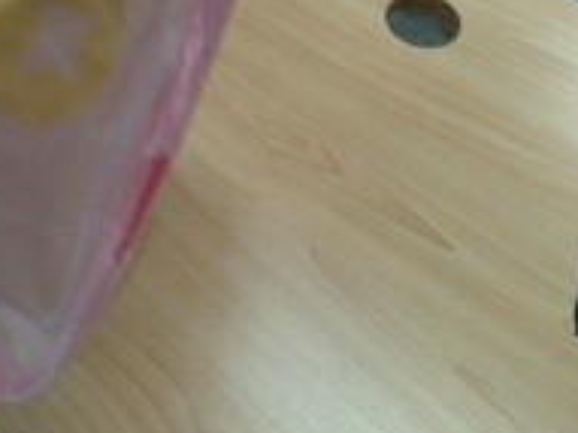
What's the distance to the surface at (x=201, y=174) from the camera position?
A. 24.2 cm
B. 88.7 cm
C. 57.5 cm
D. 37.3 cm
D
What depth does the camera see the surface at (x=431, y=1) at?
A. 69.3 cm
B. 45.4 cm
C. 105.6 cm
B
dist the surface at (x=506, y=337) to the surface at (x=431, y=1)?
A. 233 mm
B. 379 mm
A
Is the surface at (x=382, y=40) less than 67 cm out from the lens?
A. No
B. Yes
B
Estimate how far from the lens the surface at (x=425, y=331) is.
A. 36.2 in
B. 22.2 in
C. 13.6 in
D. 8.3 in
C
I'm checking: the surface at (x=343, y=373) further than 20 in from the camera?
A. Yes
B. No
B
